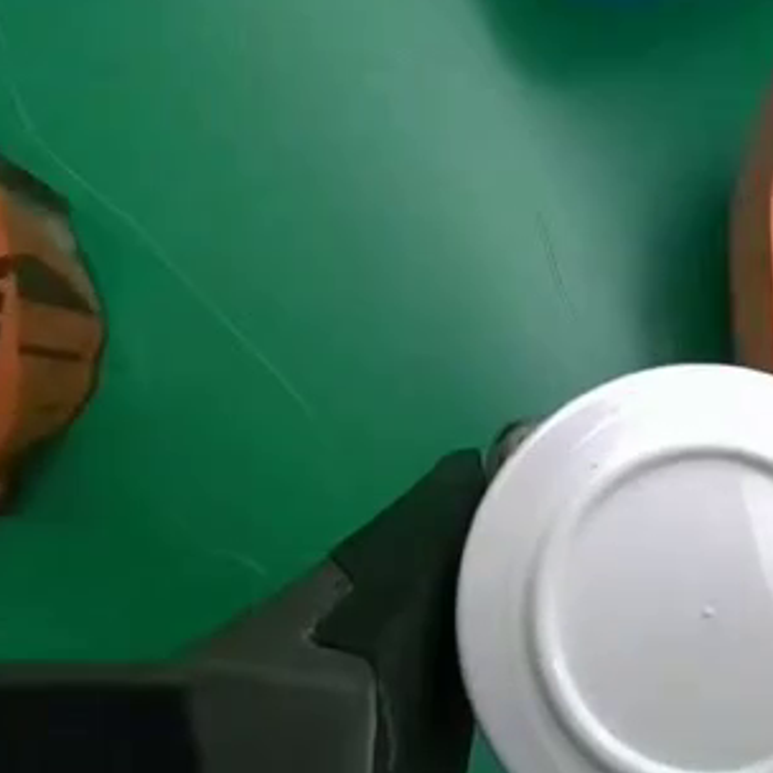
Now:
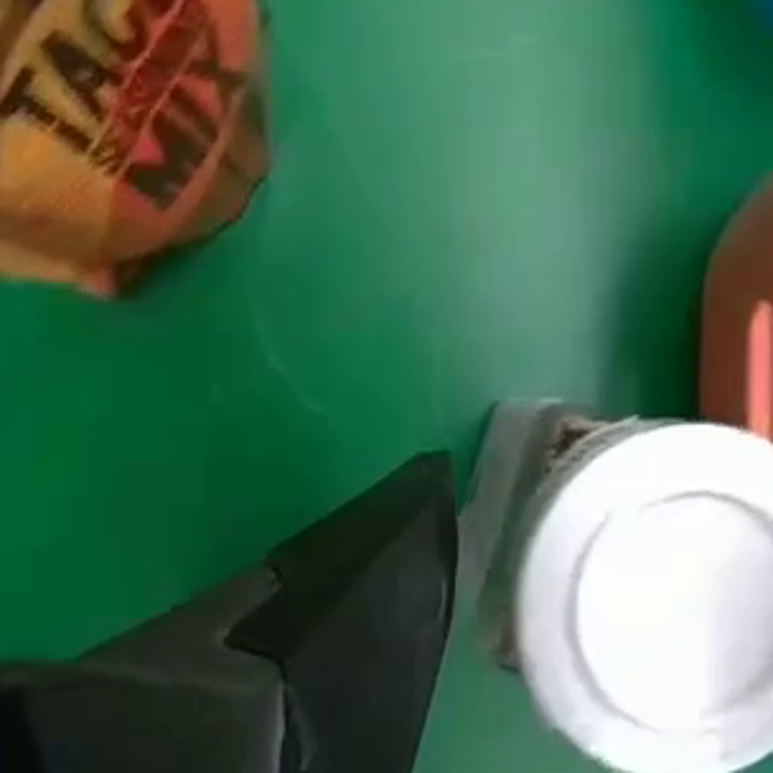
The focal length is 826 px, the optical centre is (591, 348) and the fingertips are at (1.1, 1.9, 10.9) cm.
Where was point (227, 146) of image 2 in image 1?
[20, 335]
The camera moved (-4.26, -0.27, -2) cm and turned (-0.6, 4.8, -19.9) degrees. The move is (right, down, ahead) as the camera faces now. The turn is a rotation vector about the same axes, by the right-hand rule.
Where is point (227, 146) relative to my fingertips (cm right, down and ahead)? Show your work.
Same point in image 1: (20, 335)
Lens distortion: small
Without the rotation = (20, 335) rotated by (0.6, -4.8, 19.9) degrees = (-45, 107)
Parallax in x = -45 − 227 = -272 px
Pixels from centre = -45 − 591 = -636 px
Depth = (focal length × move right − pixels from centre × move ahead) ÷ parallax = (826 × (-4.26) − (-636) × (-2)) ÷ (-272) = (-3518.76 − 1272) ÷ (-272) = -4790.76 ÷ (-272) = 17.6 cm
Right of the camera = (x − centre x) × depth ÷ focal length = (227 − 591) × 17.6 ÷ 826 = -7.8 cm
Down from the camera = (y − centre y) × depth ÷ focal length = (146 − 348) × 17.6 ÷ 826 = -4.3 cm
Offset = (right, down, depth) − fingertips = (-7.8, -4.3, 17.6) − (1.1, 1.9, 10.9) = (-8.9, -6.2, 6.7) cm
Between the fingers? no
